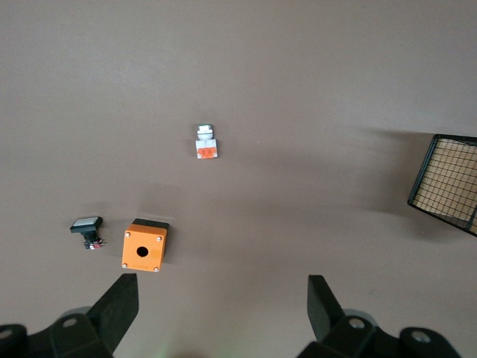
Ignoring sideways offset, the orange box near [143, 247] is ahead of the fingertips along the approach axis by 38.3cm.
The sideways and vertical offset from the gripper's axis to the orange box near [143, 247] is 17.8cm to the left and 9.8cm down.
